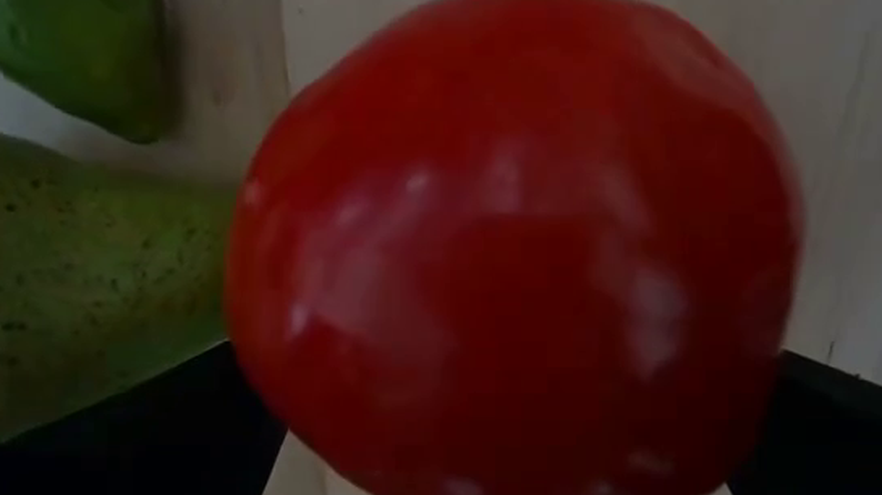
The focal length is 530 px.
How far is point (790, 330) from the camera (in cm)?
12.9
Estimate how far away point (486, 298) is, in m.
0.061
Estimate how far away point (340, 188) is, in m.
0.062
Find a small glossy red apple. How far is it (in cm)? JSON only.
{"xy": [517, 253], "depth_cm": 6.0}
